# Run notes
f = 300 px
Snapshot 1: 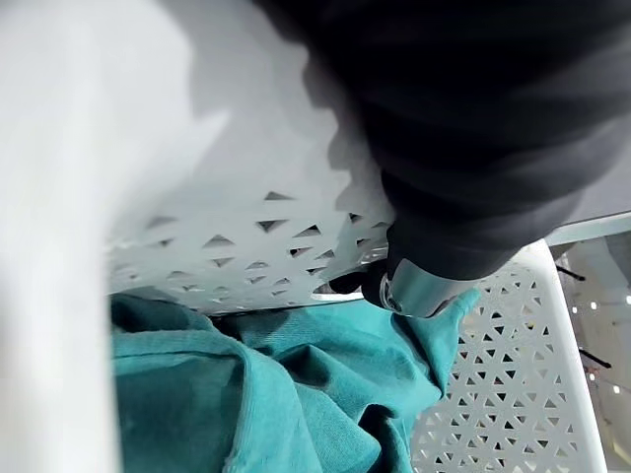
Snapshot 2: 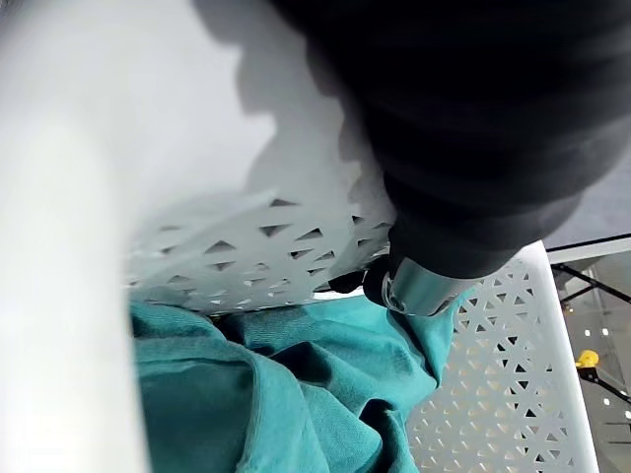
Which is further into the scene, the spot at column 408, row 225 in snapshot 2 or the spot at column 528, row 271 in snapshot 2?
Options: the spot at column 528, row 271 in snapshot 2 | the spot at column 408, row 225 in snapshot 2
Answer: the spot at column 528, row 271 in snapshot 2
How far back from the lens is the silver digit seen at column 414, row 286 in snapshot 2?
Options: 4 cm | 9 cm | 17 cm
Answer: 9 cm
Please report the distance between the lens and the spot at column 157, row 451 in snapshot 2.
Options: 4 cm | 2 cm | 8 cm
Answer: 8 cm
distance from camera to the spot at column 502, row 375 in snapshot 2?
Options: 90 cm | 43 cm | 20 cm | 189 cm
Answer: 20 cm
